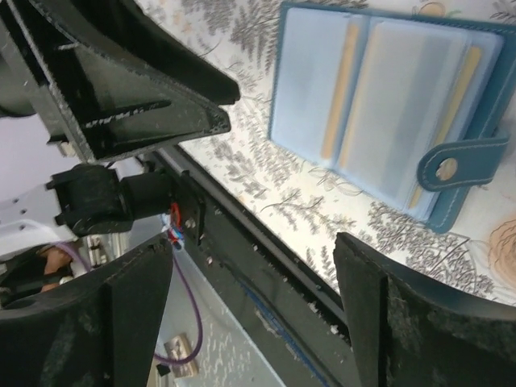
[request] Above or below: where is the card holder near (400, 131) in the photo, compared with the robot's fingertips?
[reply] Above.
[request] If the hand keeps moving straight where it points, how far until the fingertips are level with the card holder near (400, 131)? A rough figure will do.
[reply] About 0.07 m.
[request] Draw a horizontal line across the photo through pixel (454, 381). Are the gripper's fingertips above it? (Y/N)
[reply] Y.
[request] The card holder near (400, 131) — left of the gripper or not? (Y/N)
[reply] N
